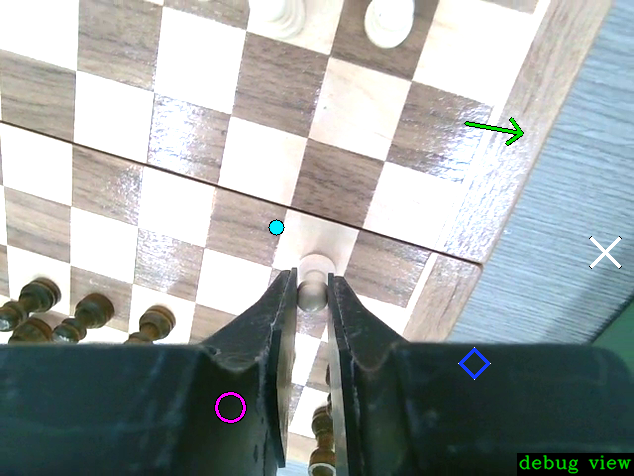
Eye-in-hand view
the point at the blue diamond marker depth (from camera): 3.3 centimetres
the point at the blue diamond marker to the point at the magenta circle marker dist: 3.4 centimetres
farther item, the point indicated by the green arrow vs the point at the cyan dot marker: The point at the cyan dot marker
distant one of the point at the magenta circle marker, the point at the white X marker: The point at the white X marker
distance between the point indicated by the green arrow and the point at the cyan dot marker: 9.9 centimetres
